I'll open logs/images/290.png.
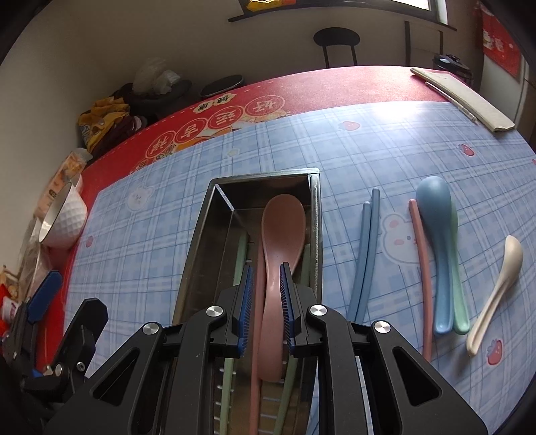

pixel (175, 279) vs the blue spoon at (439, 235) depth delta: 6.2 centimeters
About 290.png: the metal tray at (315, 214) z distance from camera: 13.5 centimeters
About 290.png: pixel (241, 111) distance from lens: 33.0 centimeters
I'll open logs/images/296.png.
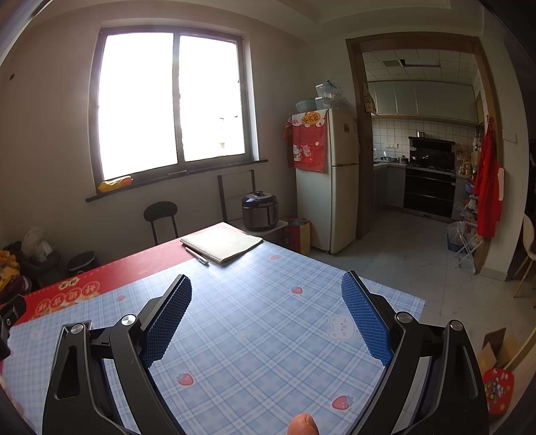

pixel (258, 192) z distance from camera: 158.4 centimeters
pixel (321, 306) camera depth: 37.9 centimeters
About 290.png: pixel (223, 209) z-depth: 19.1 centimeters
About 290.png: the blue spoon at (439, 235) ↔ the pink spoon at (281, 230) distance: 13.6 centimeters
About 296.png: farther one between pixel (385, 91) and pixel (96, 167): pixel (385, 91)
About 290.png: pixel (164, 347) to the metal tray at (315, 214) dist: 11.6 centimeters
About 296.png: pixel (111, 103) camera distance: 101.6 centimeters
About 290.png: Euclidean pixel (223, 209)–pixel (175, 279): 8.4 centimeters
